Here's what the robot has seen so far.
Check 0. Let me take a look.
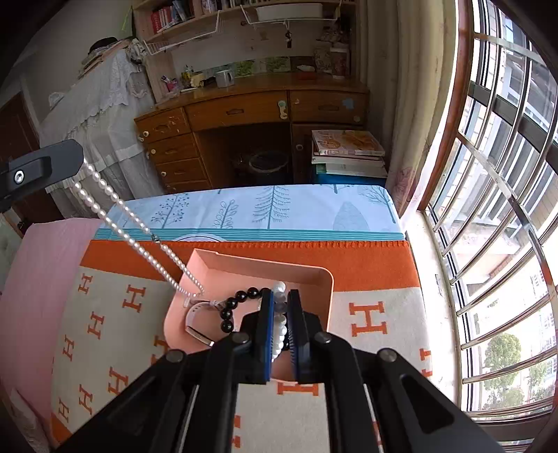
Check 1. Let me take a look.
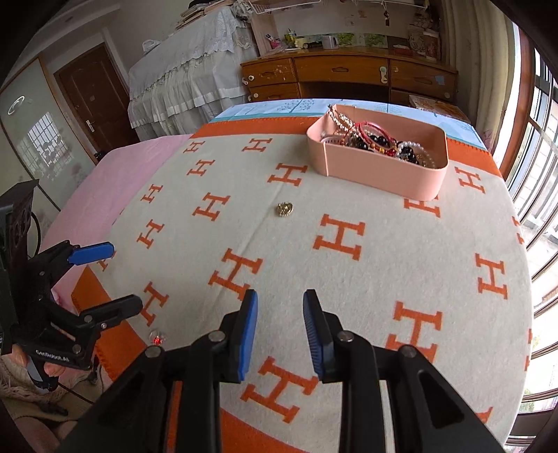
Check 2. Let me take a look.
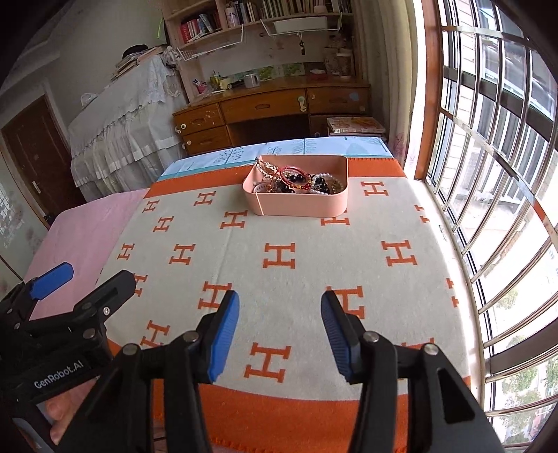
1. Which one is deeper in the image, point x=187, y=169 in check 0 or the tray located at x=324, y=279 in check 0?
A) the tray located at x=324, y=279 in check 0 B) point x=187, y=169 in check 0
B)
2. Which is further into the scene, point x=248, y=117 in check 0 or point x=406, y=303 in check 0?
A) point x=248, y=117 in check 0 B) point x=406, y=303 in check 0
A)
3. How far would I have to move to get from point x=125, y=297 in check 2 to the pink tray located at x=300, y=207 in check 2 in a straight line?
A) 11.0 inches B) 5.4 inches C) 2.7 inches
A)
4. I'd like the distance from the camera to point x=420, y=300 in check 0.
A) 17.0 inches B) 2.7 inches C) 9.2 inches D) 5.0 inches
C)
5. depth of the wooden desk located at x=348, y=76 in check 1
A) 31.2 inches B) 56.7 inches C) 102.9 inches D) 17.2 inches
A)
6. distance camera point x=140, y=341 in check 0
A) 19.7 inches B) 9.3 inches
B)
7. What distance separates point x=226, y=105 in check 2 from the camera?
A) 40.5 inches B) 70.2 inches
A)
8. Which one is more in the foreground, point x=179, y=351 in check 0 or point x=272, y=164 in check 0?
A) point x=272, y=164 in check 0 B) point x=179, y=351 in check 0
B)
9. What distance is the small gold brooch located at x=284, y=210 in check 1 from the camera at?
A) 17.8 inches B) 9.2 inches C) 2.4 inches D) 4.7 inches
B)
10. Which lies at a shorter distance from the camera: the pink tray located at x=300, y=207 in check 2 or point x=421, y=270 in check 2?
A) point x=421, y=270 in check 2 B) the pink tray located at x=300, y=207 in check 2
A)
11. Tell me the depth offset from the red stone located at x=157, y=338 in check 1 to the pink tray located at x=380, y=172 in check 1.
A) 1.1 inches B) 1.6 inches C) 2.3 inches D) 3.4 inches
A)
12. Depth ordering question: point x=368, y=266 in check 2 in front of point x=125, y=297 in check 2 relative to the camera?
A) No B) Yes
A)
